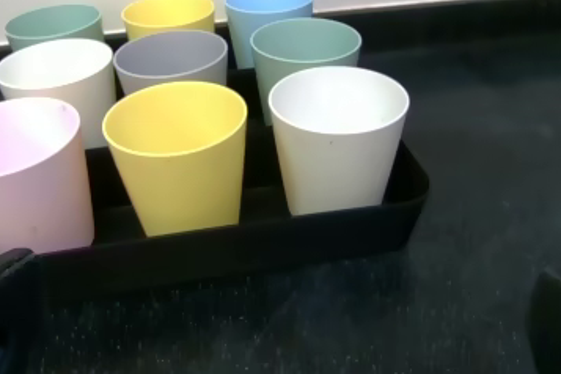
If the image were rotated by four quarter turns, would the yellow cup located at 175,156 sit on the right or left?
left
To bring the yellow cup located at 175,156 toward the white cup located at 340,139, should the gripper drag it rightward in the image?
yes
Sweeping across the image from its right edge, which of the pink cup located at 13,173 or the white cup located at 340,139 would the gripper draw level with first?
the white cup
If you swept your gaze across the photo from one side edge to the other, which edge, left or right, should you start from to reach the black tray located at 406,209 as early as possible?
right
